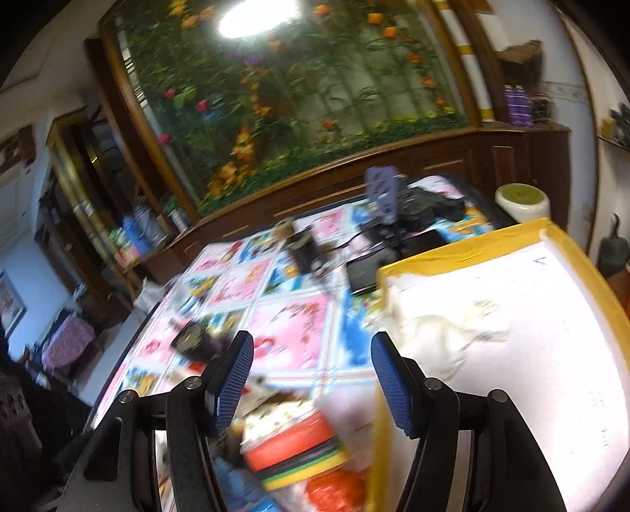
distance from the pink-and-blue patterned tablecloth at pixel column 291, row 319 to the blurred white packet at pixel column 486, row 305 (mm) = 247
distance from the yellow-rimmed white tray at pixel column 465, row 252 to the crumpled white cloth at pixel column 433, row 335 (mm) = 118
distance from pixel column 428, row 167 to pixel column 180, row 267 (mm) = 1683
